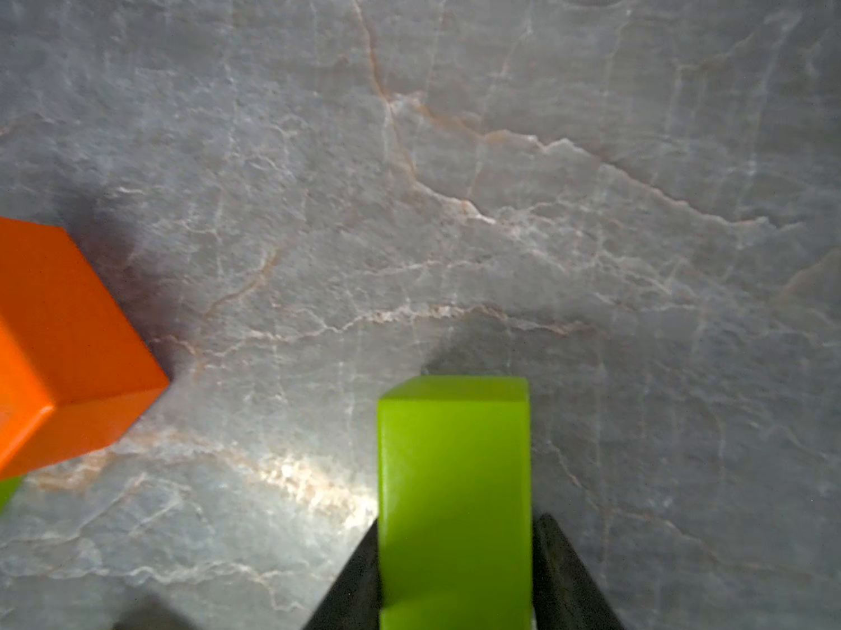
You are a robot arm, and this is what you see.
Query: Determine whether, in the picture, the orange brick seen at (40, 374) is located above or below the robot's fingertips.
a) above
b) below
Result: a
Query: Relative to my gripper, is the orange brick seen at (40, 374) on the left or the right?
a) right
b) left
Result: b
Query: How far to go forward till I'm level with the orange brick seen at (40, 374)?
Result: 0.010 m
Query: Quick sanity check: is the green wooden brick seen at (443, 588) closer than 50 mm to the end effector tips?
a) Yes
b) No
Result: a
